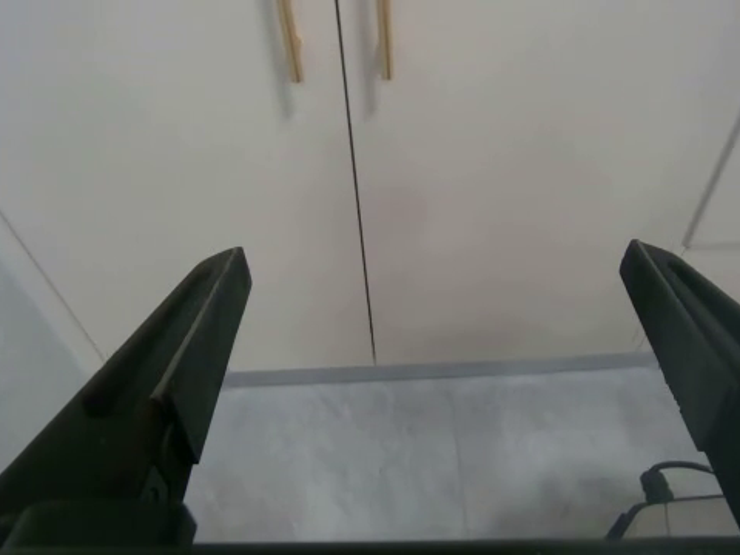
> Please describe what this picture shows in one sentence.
The picture shows a pair of pale cupboard doors with two slim, gold-coloured handles above a grey surface, seen between two dark gripper fingers, with part of a pale object with a black cord or handle at the lower right.
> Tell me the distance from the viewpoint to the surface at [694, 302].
10.9 cm, roughly.
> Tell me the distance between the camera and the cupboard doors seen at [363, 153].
That's 52.0 cm.
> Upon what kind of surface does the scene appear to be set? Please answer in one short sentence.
The scene is set on a grey, faintly mottled surface.
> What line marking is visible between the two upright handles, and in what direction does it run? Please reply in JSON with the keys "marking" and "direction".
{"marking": "thin dark line", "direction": "roughly vertical"}
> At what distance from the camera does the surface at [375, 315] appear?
Roughly 68.4 cm.
